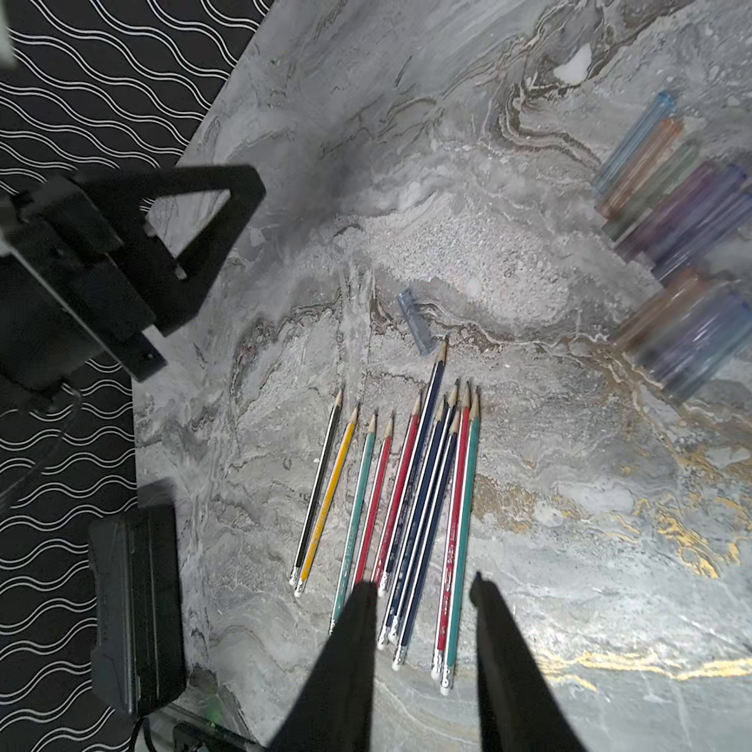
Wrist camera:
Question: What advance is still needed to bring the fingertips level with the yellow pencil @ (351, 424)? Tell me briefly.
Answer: Around 22.5 cm forward.

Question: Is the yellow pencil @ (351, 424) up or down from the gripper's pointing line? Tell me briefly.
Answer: Shift down.

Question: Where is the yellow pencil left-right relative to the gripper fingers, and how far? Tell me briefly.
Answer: Roughly 6.7 cm left.

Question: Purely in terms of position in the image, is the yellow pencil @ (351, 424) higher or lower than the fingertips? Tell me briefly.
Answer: The yellow pencil @ (351, 424) is higher in the image.

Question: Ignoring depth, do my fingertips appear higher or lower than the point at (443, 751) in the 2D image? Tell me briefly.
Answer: The fingertips are higher in the 2D image.

